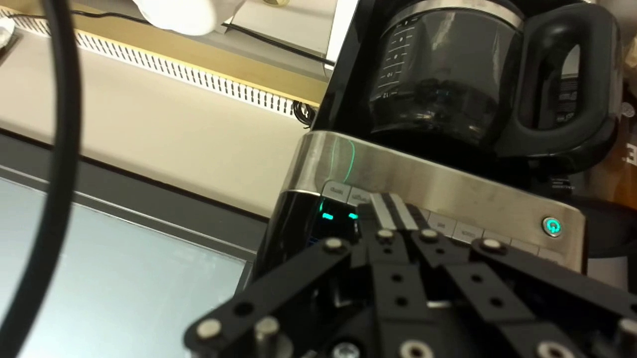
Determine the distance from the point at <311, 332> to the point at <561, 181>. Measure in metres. 0.371 metres
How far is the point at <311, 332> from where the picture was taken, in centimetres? 11.1 centimetres
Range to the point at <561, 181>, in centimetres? 37.9 centimetres
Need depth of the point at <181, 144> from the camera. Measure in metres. 0.677 metres
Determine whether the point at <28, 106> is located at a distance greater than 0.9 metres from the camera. No
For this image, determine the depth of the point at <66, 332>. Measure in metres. 0.598 metres
